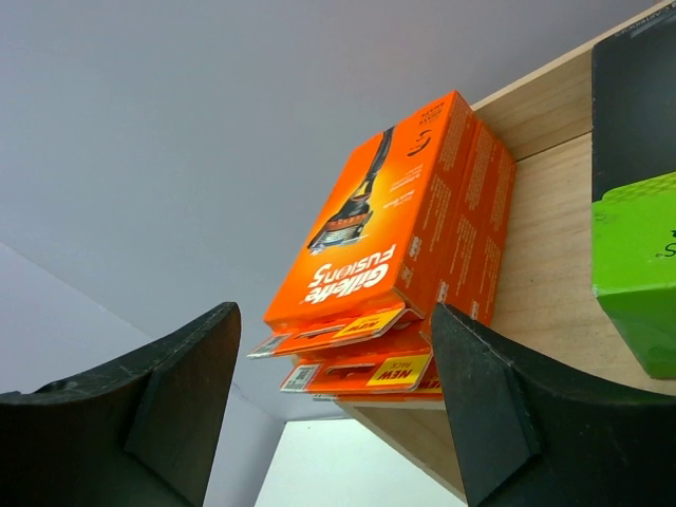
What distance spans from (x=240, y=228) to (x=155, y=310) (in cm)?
34.4

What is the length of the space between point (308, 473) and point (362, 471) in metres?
0.145

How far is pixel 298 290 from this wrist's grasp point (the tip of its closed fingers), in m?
0.093

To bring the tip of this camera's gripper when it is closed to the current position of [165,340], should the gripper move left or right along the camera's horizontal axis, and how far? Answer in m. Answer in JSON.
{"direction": "left", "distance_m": 0.040}

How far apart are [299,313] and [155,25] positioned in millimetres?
329

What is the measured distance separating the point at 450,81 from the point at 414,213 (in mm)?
205

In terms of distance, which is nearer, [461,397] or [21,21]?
[461,397]

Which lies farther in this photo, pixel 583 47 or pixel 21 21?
pixel 21 21

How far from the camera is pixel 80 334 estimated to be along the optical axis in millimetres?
791

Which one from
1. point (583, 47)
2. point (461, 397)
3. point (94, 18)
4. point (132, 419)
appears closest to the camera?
point (132, 419)

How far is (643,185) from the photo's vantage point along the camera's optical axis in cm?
14.8

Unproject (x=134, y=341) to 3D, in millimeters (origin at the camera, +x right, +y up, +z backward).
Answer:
(-417, -186, -856)

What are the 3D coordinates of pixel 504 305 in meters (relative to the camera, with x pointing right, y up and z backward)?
(0.093, -0.030, -0.229)

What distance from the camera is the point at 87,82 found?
0.451 m

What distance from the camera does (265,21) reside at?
1.174 feet

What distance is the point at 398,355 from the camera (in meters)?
0.198

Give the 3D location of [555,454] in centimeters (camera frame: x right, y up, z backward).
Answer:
(3.4, -3.1, -6.3)

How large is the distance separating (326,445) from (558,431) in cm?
88.6

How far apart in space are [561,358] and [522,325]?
2.9cm

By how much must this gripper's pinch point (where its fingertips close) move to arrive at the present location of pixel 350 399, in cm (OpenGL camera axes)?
(1.1, -6.3, -8.1)

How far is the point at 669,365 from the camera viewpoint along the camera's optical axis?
0.144 metres

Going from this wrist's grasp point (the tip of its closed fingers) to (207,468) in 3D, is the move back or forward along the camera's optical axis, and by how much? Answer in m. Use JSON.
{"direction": "back", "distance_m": 0.035}

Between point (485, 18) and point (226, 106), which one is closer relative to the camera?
point (485, 18)

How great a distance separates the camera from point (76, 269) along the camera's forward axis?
756mm

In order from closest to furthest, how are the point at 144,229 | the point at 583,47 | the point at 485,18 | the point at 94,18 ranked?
the point at 583,47 → the point at 485,18 → the point at 94,18 → the point at 144,229

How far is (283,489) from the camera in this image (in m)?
0.858

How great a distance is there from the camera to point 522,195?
0.280 m
